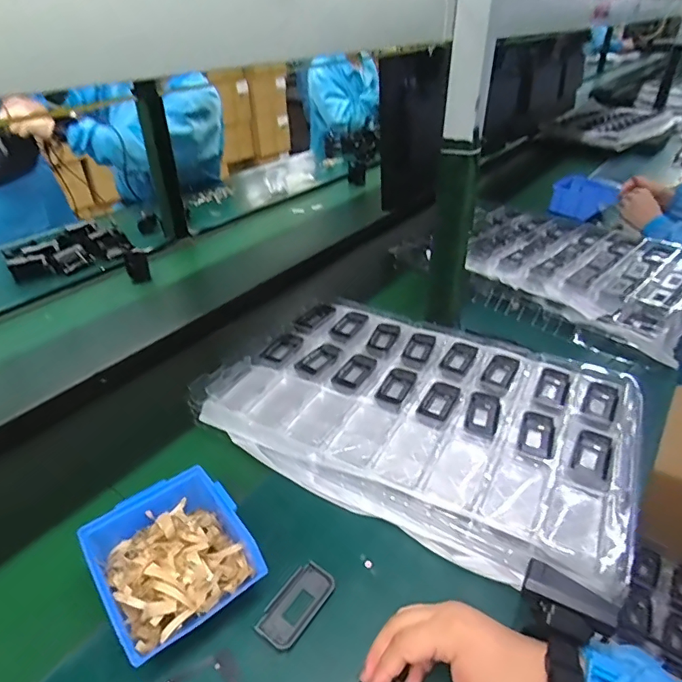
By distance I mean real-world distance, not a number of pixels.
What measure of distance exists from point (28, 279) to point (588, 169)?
1.77 metres

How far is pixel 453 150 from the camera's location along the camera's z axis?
2.013ft

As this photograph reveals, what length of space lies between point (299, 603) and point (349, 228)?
1.17m

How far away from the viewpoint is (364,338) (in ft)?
2.29

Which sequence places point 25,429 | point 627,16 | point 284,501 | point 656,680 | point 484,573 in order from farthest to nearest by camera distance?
point 627,16 > point 25,429 > point 284,501 > point 484,573 > point 656,680

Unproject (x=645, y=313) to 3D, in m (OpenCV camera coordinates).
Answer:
(0.458, -0.041, 0.715)

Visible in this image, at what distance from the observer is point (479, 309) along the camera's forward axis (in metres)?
0.83

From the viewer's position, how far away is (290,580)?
1.464 feet

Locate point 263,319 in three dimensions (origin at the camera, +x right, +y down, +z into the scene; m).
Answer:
(-0.147, -0.041, 0.898)

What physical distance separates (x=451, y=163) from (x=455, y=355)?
0.852 feet

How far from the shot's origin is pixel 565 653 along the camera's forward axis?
1.159 feet

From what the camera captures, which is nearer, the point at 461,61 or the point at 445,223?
the point at 461,61

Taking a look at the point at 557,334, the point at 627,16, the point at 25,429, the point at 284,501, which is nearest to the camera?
the point at 284,501

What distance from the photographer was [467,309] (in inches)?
32.13

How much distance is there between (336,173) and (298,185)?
0.21m

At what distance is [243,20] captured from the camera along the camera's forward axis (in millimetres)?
333

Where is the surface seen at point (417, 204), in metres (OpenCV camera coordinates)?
(0.178, -0.319, 1.109)

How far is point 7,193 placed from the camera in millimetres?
1271

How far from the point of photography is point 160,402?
2.570ft

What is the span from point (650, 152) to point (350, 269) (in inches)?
48.57

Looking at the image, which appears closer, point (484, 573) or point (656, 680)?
point (656, 680)

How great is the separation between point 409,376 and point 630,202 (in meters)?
0.69

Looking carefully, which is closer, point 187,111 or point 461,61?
point 461,61
